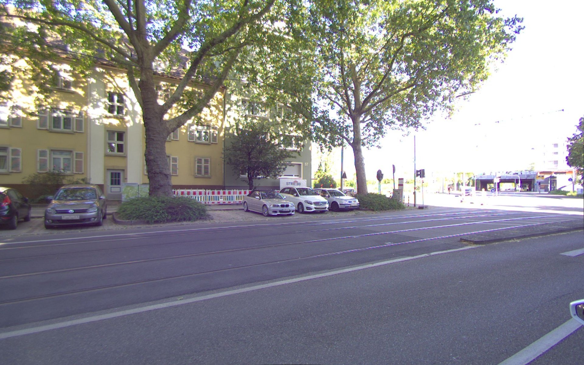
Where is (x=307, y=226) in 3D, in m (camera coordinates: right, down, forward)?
(0.48, 1.40, 10.44)

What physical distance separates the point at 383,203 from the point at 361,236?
1293cm

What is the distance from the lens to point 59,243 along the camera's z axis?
7.36 m

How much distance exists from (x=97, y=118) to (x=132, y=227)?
16.5 meters

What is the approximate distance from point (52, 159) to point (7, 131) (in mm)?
2908

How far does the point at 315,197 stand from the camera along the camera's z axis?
58.3 feet

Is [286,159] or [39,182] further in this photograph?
[286,159]

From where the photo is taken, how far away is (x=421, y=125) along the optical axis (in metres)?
26.1

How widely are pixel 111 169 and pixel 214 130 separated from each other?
8.95 metres

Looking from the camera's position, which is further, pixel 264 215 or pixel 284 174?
pixel 284 174

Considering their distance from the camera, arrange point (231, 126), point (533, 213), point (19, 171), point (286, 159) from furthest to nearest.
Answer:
point (286, 159)
point (231, 126)
point (19, 171)
point (533, 213)

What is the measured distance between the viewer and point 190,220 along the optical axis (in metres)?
13.2

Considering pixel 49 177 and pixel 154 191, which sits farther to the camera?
pixel 49 177

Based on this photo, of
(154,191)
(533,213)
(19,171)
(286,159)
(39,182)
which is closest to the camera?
(154,191)

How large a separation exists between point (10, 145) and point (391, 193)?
26.5m

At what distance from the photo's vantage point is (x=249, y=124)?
2732 cm

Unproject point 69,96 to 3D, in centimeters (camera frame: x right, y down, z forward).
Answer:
(-1648, -617, 2194)

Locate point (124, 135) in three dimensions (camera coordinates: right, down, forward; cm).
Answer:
(-1342, -377, 2374)

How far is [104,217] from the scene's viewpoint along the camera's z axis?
535 inches

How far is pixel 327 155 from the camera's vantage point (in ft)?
213

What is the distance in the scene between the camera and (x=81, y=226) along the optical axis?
11.4 m

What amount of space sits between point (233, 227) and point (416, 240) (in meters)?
5.78

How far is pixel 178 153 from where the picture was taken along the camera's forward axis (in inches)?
1026
